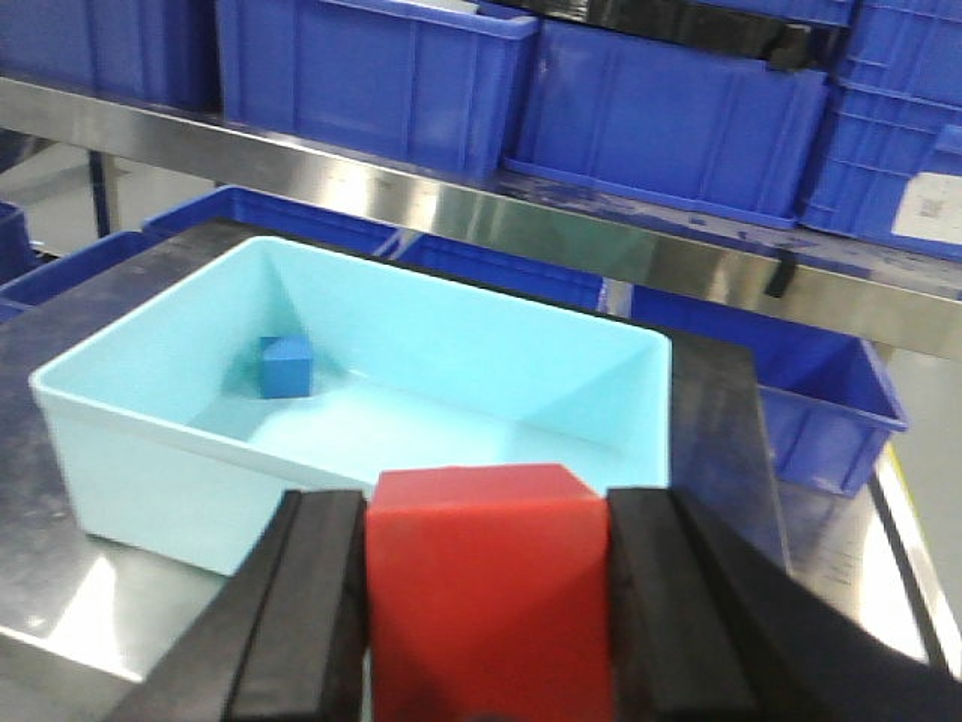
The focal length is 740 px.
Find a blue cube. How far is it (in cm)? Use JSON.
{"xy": [286, 357], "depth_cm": 54.3}
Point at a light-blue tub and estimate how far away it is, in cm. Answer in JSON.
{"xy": [442, 372], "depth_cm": 57.7}
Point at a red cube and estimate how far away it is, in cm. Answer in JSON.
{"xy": [489, 567], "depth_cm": 10.2}
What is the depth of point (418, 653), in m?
0.105
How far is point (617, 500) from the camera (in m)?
0.105
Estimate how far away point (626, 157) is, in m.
0.875
